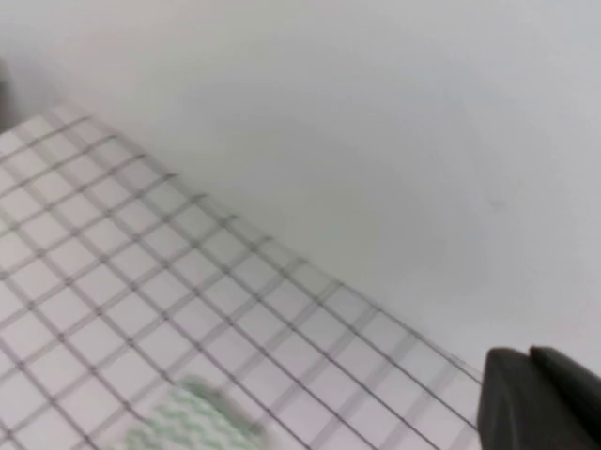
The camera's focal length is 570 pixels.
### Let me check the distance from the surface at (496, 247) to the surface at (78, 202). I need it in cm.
44.7 centimeters

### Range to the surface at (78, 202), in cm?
62.6 centimeters

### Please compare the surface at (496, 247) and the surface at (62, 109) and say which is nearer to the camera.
the surface at (496, 247)

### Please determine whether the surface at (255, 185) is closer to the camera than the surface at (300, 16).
nope

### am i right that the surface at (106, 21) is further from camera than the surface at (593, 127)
yep

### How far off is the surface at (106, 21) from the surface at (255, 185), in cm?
19.9 centimeters

